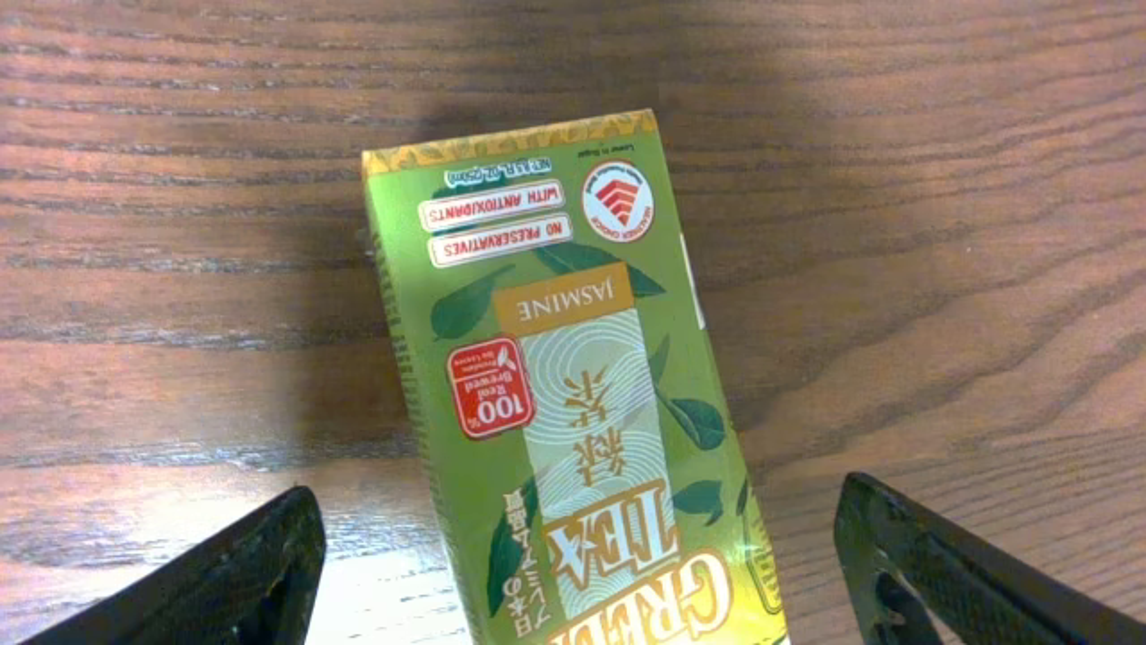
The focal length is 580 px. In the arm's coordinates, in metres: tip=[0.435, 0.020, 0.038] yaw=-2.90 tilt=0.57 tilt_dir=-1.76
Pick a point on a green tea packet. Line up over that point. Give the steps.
Green tea packet: at (611, 549)
Going straight down, the gripper lands at: (560, 526)
Gap right in the picture ~ 0.009 m
Gap up in the picture ~ -0.005 m
Picture right, in the arm's axes = (cos(yaw), sin(yaw)) = (cos(-2.90), sin(-2.90)) = (-0.971, -0.239)
Picture up, in the arm's axes = (-sin(yaw), cos(yaw)) = (0.239, -0.971)
Move = gap right * picture right + gap up * picture up = 0.009 * (-0.971, -0.239) + (-0.005) * (0.239, -0.971) = (-0.010, 0.003) m
Goal = tip + move = (0.435, 0.020) + (-0.010, 0.003) = (0.425, 0.023) m
Length of the move = sqrt((-0.010)**2 + 0.003**2) = 0.010 m
Already lined up (within 0.02 m)? 0.010 < 0.02, so yes
